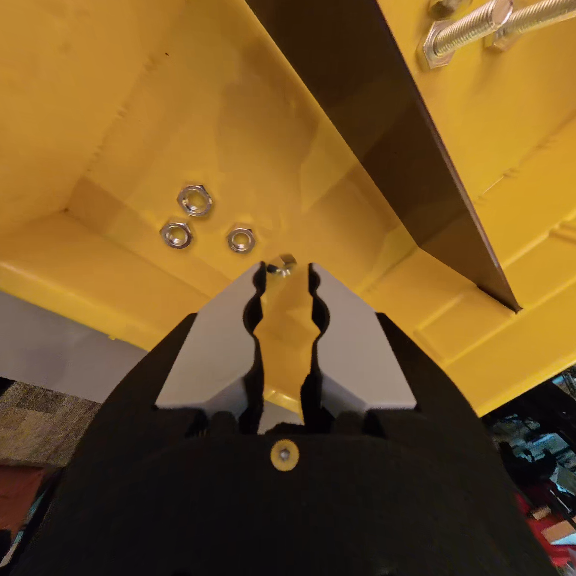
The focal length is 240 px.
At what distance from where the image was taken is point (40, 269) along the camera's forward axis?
4.02 inches

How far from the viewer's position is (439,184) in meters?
0.089

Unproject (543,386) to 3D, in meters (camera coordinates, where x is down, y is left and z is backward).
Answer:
(0.432, -1.117, -1.056)

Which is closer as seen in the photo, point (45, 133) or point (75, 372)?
point (45, 133)

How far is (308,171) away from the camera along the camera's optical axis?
0.140 m

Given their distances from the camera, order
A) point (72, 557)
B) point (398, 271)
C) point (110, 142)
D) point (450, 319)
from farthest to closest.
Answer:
point (398, 271) > point (450, 319) > point (110, 142) > point (72, 557)

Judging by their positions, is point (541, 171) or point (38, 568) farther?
point (541, 171)

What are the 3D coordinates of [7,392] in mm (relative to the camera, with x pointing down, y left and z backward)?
(457, 1227, -1055)

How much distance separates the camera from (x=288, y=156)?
0.440ft

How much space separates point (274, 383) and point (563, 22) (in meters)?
0.254

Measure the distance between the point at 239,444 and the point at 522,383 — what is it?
0.131m

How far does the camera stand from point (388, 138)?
93 millimetres

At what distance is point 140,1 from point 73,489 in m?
0.142

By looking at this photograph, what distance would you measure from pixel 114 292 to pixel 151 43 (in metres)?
0.109

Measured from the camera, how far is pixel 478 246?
101mm

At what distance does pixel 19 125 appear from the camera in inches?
2.99

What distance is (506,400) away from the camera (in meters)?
0.112
